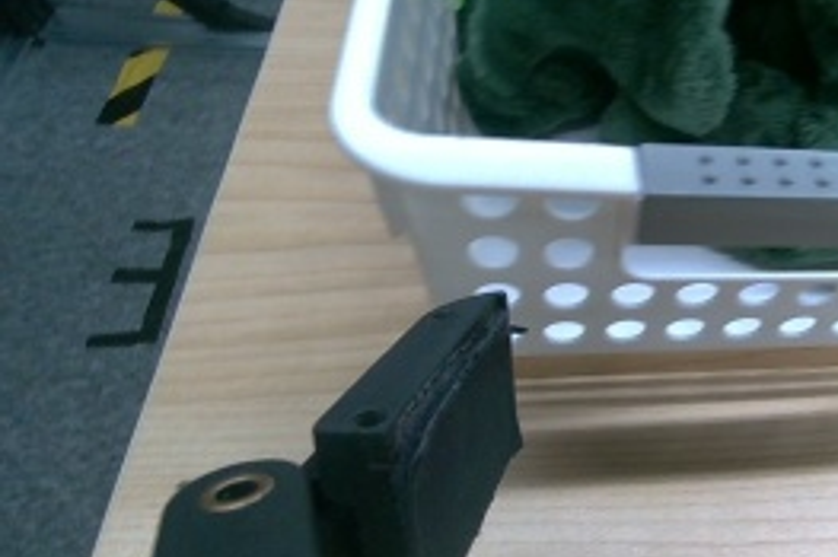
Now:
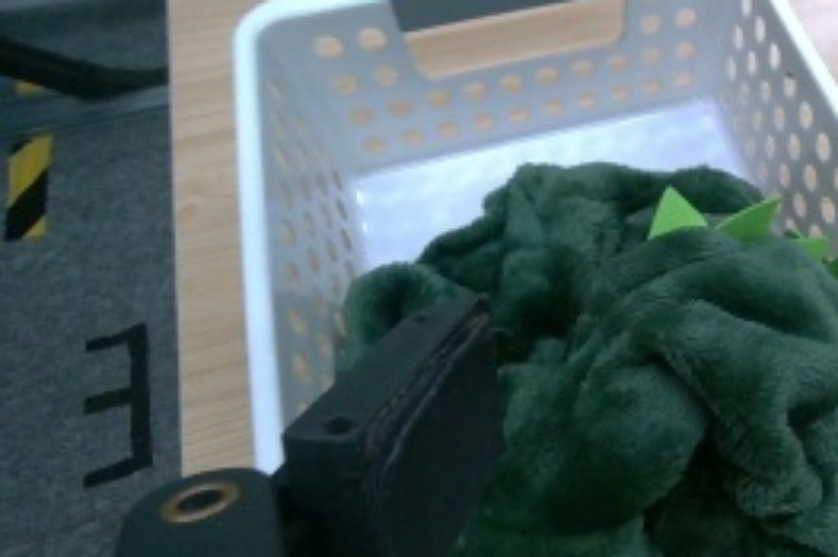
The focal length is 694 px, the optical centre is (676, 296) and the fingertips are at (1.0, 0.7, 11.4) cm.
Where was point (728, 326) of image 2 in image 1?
out of view
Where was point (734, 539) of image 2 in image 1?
[786, 120]
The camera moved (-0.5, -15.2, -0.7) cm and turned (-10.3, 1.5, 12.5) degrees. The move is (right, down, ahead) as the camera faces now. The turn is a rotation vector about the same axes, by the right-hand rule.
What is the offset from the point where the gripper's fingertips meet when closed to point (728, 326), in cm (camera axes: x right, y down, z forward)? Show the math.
Match in image 1: out of view, so can't triangulate
Depth ≈ 14.6 cm
Right of the camera = (x - centre x) · depth / focal length = (728 - 676) · 14.6 / 694 = 1.1 cm
Down from the camera = (y - centre y) · depth / focal length = (326 - 296) · 14.6 / 694 = 0.6 cm
Offset = (right, down, depth) - fingertips = (1.1, 0.6, 14.6) - (1.0, 0.7, 11.4) = (0.1, -0.1, 3.2) cm
Between the fingers? no
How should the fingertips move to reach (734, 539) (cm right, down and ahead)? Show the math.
Match in image 1: (786, 120)
Lens distortion: small
Without the rotation = (786, 120) rotated by (10.3, -1.5, -12.5) degrees = (717, -39)
Parallax in y = -39 - 539 = -578 px
Pixels from centre = -39 - 296 = -335 px
Depth = (focal length · move down - pixels from centre · move ahead) / parallax = (694 · (-15.2) - (-335) · (-0.7)) / (-578) = (-10548.8 - 234.5) / (-578) = -10783.3 / (-578) = 18.7 cm
Right of the camera = (x - centre x) · depth / focal length = (734 - 676) · 18.7 / 694 = 1.6 cm
Down from the camera = (y - centre y) · depth / focal length = (539 - 296) · 18.7 / 694 = 6.5 cm
Offset = (right, down, depth) - fingertips = (1.6, 6.5, 18.7) - (1.0, 0.7, 11.4) = (0.6, 5.8, 7.3) cm
Between the fingers? no
